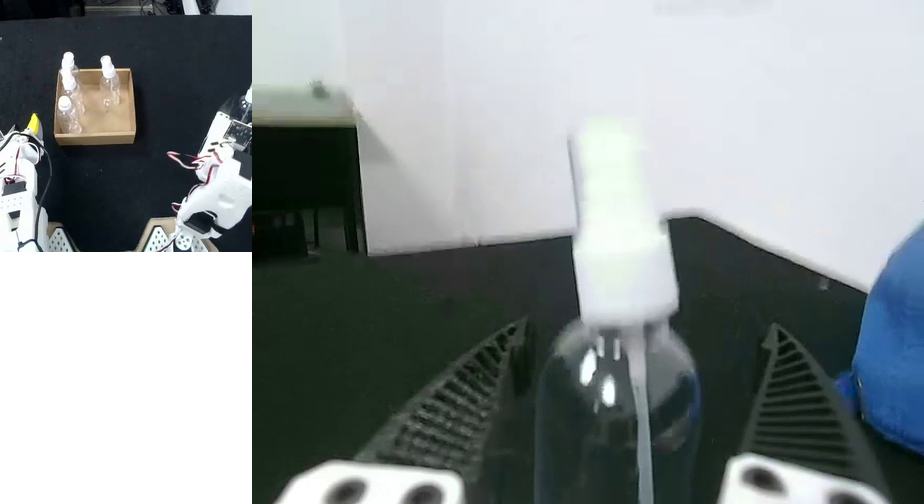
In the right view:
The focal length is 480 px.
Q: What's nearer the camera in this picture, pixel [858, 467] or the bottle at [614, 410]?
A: pixel [858, 467]
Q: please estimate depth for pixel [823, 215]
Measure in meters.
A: 0.480m
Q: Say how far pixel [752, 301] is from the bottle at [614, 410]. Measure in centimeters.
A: 29.0cm
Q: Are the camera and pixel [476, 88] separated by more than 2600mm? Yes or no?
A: no
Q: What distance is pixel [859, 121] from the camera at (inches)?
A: 17.1in
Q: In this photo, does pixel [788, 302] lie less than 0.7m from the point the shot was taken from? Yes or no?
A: yes
